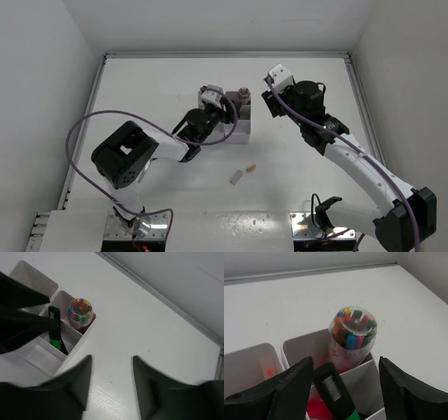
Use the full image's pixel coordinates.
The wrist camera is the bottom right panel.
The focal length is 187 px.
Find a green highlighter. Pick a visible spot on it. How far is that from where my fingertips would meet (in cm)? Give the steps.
Where the fingertips would meet: at (344, 362), depth: about 14.9 cm
Green highlighter: at (338, 403), depth: about 18.2 cm
Forward = object depth - fingertip depth = 18.2 - 14.9 = 3.3 cm
Right of the fingertips: about -0.8 cm
Down from the fingertips: about 4.4 cm
Straight-line distance = sqrt(forward^2 + right^2 + down^2) = sqrt(3.3^2 + (-0.8)^2 + 4.4^2) = 5.6 cm
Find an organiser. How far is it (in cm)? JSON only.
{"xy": [290, 346], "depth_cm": 19.0}
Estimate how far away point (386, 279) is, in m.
0.603
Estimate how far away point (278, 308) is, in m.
0.396
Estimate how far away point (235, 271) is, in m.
0.447
